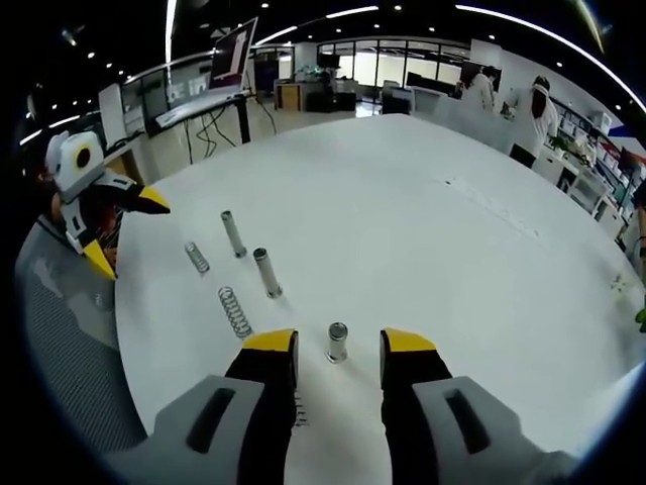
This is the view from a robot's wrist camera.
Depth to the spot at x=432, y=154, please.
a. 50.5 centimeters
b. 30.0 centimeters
a
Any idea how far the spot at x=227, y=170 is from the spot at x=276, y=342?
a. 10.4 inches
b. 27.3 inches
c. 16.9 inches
c
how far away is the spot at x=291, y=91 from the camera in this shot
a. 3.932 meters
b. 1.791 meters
a
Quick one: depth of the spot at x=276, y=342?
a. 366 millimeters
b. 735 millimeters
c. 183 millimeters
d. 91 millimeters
d
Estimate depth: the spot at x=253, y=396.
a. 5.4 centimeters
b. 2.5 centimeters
a
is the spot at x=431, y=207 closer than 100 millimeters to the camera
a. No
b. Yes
a
